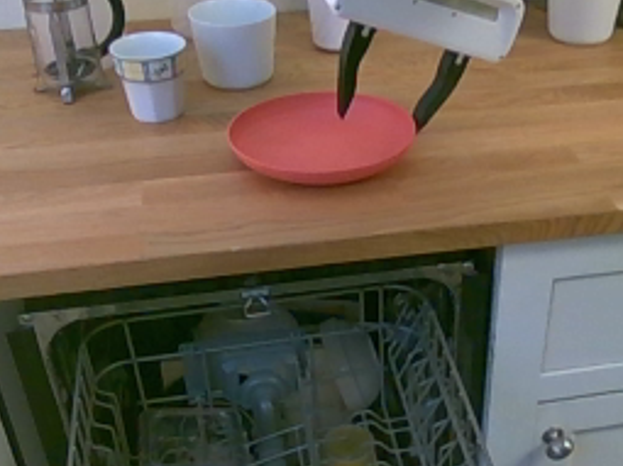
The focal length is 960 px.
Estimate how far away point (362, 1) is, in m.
0.902
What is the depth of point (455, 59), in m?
0.979
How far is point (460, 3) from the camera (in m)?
0.937
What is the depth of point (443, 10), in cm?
93.4
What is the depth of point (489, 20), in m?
0.956
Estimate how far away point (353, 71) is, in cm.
95.2
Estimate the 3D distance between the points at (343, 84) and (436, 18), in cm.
11.3
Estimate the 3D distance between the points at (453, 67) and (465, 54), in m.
0.017
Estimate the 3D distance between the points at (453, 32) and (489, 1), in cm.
4.6
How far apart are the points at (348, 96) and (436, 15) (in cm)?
11.6
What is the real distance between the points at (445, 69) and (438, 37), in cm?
4.0
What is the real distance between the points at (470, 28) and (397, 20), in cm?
7.9
